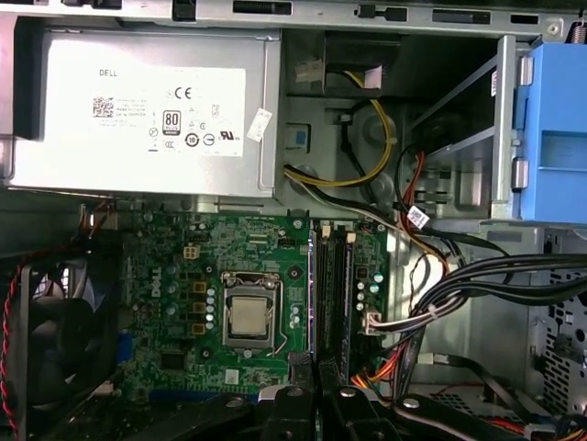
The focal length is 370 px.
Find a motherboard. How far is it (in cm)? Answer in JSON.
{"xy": [218, 298], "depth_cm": 31.8}
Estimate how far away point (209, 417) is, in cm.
9.5
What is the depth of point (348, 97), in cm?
18.3
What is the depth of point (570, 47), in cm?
16.4
